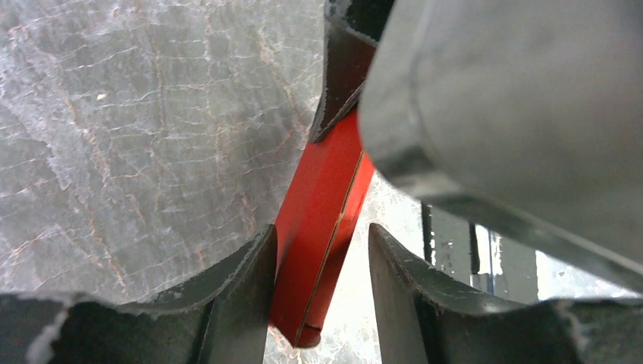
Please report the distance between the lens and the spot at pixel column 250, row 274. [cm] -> around 9.2 cm
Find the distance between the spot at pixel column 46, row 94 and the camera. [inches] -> around 7.6 in
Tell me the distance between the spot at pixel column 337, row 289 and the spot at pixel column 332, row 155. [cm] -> around 13.9 cm
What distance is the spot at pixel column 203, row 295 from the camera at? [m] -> around 0.068 m
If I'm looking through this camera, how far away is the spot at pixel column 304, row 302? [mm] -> around 126 mm
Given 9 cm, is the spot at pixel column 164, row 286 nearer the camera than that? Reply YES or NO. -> NO
